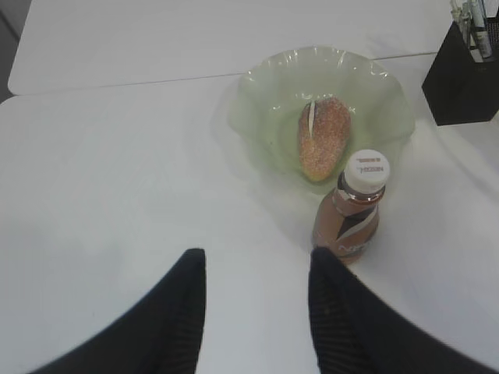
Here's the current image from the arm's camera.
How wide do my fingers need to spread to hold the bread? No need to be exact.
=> approx. 55 mm
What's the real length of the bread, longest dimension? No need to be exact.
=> approx. 98 mm
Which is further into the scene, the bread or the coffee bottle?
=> the bread
